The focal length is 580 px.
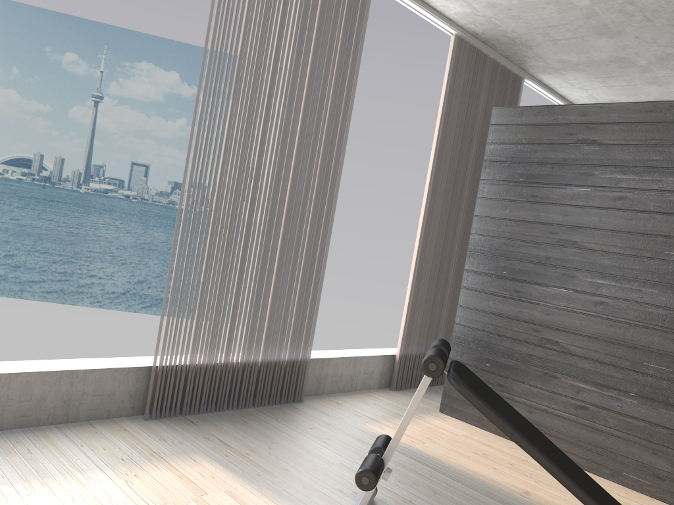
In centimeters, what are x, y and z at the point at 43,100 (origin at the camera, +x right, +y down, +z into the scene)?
(-1487, -767, 2953)

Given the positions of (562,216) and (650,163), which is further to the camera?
(562,216)

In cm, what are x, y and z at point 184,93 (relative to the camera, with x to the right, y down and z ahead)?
(-816, -855, 3128)

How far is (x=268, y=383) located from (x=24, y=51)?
31658 millimetres

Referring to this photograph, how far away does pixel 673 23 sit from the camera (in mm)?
3670

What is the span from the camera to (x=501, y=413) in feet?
6.70

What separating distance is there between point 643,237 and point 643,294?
316mm

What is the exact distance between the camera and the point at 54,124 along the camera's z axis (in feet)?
97.5

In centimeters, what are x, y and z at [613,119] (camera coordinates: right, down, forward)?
(163, -78, 344)

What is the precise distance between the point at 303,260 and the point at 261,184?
594mm

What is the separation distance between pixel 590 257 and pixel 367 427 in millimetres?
1663

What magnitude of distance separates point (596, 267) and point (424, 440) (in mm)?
1426

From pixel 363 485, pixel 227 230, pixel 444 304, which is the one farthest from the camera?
pixel 444 304

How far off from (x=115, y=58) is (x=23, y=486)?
31.9 meters

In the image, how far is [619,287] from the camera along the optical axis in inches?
131

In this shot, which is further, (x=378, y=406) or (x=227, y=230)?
(x=378, y=406)

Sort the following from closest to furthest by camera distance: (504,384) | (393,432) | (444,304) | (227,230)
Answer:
(227,230)
(393,432)
(504,384)
(444,304)

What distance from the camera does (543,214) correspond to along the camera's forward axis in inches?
145

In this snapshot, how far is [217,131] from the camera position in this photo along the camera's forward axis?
3041 millimetres

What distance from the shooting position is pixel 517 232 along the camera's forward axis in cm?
379

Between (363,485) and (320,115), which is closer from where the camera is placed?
(363,485)

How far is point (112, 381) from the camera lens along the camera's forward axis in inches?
115

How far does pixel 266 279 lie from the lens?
3.42 meters
